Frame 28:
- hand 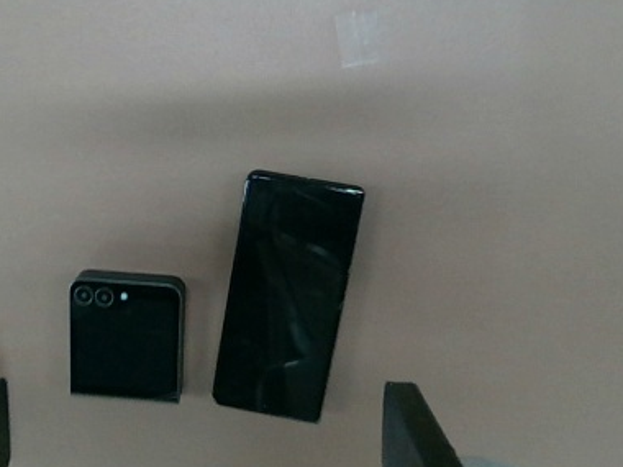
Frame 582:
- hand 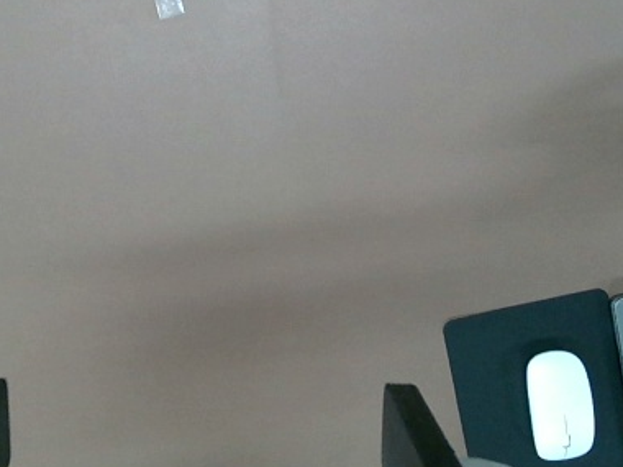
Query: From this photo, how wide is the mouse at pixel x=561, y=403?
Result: About 6.1 centimetres
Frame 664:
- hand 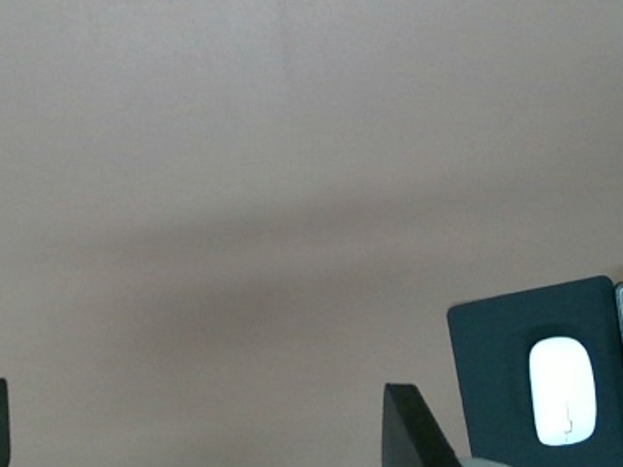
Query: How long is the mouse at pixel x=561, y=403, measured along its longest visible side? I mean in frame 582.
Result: About 11.1 centimetres
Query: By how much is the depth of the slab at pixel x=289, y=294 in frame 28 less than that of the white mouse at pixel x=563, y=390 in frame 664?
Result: 22.8 centimetres
